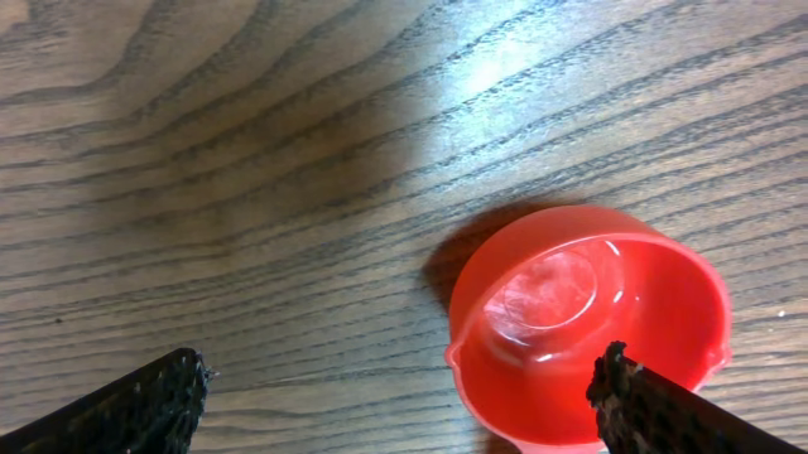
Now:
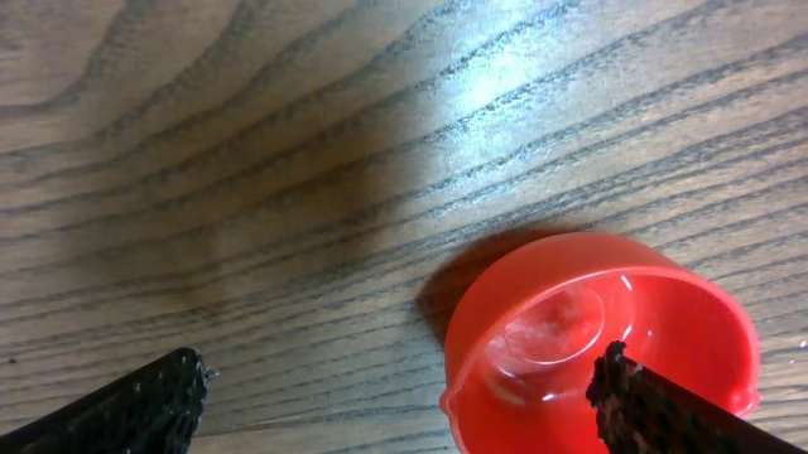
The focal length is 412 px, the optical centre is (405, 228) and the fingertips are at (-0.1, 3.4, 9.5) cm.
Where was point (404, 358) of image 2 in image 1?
[412, 322]
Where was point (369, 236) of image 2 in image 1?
[380, 209]
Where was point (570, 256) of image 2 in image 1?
[563, 226]
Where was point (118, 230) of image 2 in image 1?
[151, 202]
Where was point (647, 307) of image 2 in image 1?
[634, 273]
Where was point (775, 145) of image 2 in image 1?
[759, 127]
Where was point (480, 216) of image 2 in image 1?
[483, 191]
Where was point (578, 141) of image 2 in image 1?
[575, 122]
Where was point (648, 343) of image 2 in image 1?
[635, 309]
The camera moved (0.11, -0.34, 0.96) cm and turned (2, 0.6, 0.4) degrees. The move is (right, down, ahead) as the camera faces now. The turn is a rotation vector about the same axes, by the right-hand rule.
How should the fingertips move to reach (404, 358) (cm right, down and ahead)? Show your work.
Match in image 1: (412, 322)
Lens distortion: small
Without the rotation = (412, 322) rotated by (-2, -0.6, -0.4) degrees = (408, 337)
Disparity in y = 337 − 358 = -21 px
Pixels from centre = 337 − 228 = 109 px
Depth = (focal length × move down − pixels from centre × move ahead) ÷ disparity = (412 × (-0.34) − 109 × 0.96) ÷ (-21) = (-140.08 − 104.64) ÷ (-21) = -244.72 ÷ (-21) = 11.7 cm
Right of the camera = (x − centre x) × depth ÷ focal length = (404 − 405) × 11.7 ÷ 412 = 0.0 cm
Down from the camera = (y − centre y) × depth ÷ focal length = (358 − 228) × 11.7 ÷ 412 = 3.7 cm
Offset = (right, down, depth) − fingertips = (0.0, 3.7, 11.7) − (-0.1, 3.4, 9.5) = (0.1, 0.3, 2.2) cm
Is that point where the fingertips would close? no
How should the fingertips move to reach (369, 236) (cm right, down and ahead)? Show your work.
Match in image 1: (380, 209)
Lens distortion: small
Without the rotation = (380, 209) rotated by (-2, -0.6, -0.4) degrees = (376, 224)
Disparity in y = 224 − 236 = -12 px
Pixels from centre = 224 − 228 = -4 px
Depth = (focal length × move down − pixels from centre × move ahead) ÷ disparity = (412 × (-0.34) − (-4) × 0.96) ÷ (-12) = (-140.08 − (-3.84)) ÷ (-12) = -136.24 ÷ (-12) = 11.4 cm
Right of the camera = (x − centre x) × depth ÷ focal length = (369 − 405) × 11.4 ÷ 412 = -1.0 cm
Down from the camera = (y − centre y) × depth ÷ focal length = (236 − 228) × 11.4 ÷ 412 = 0.2 cm
Offset = (right, down, depth) − fingertips = (-1.0, 0.2, 11.4) − (-0.1, 3.4, 9.5) = (-0.9, -3.2, 1.9) cm
Is that point where the fingertips would close? no
